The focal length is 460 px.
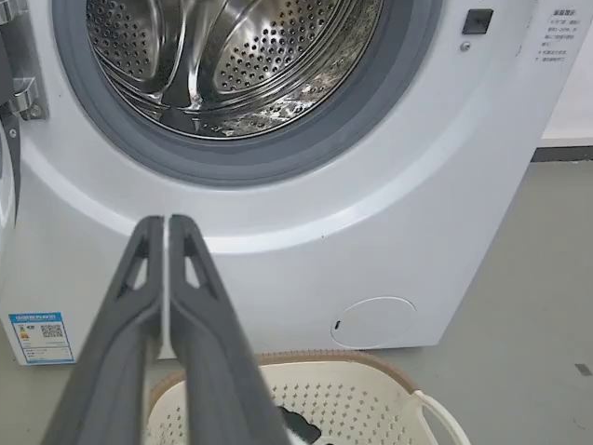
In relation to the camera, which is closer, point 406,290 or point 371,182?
point 371,182

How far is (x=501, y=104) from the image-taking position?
1.615 feet

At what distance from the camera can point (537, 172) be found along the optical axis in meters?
1.24

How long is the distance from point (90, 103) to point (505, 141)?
16.58 inches

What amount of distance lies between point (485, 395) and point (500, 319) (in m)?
0.16

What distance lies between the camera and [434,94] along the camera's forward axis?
1.619 feet

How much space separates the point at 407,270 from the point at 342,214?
128 mm

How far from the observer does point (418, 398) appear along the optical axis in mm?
519

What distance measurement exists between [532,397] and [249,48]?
679mm

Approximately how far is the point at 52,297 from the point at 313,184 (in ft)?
1.13

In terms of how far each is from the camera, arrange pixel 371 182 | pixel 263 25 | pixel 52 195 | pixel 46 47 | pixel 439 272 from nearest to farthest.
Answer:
1. pixel 46 47
2. pixel 52 195
3. pixel 371 182
4. pixel 439 272
5. pixel 263 25

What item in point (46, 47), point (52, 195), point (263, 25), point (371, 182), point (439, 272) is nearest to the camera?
point (46, 47)

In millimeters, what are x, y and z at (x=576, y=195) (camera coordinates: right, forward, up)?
(611, 1183, 63)

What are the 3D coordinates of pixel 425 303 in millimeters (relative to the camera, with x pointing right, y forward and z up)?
(166, 674, -108)

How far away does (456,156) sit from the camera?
0.52 meters

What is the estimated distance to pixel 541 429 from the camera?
699mm

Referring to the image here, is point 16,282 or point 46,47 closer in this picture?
point 46,47

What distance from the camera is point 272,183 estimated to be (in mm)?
514

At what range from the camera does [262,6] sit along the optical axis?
74.6cm

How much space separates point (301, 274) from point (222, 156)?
0.18 metres

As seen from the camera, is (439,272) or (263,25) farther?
(263,25)

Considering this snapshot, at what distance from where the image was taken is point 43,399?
0.59 meters

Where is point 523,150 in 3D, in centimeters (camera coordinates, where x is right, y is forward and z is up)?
(22.9, 53.7, 7.5)
